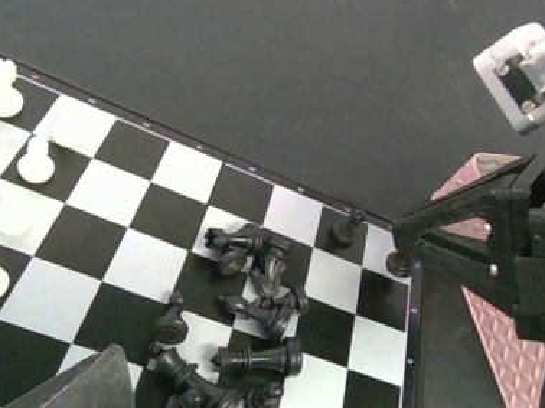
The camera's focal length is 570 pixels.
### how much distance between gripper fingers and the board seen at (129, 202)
approx. 22.0 cm

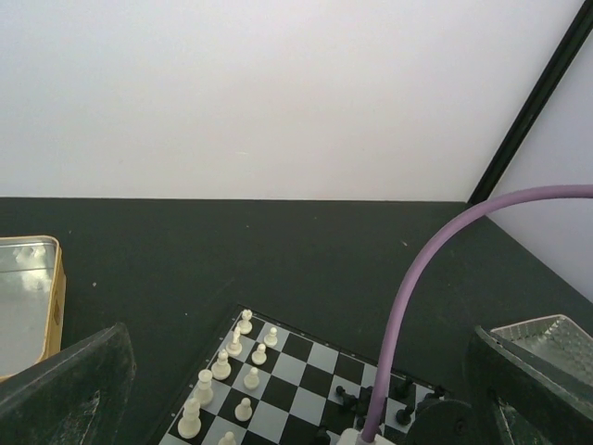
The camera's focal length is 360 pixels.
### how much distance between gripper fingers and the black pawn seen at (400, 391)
approx. 36.0 cm

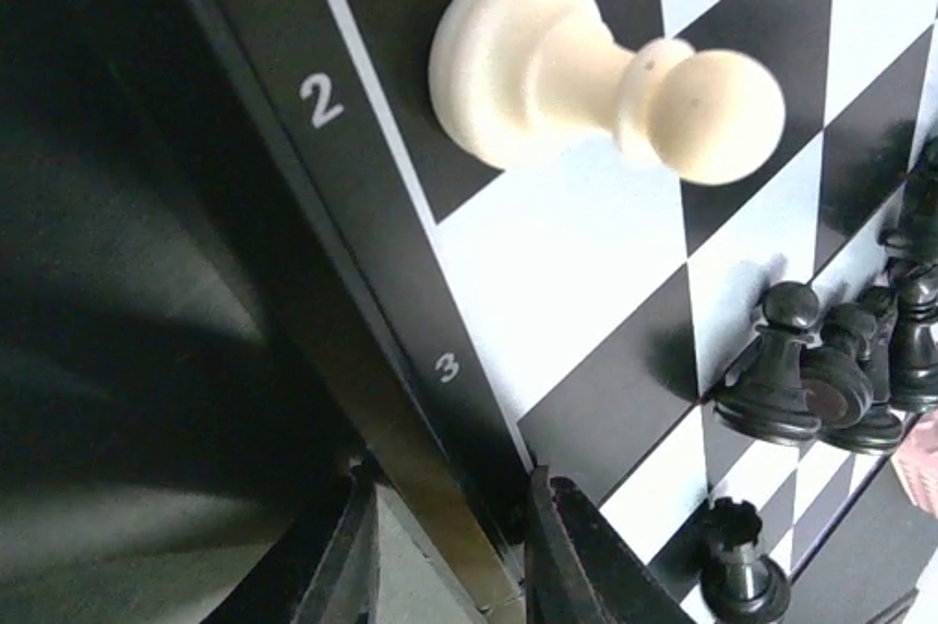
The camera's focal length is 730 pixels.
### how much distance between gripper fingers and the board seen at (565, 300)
approx. 3.6 cm

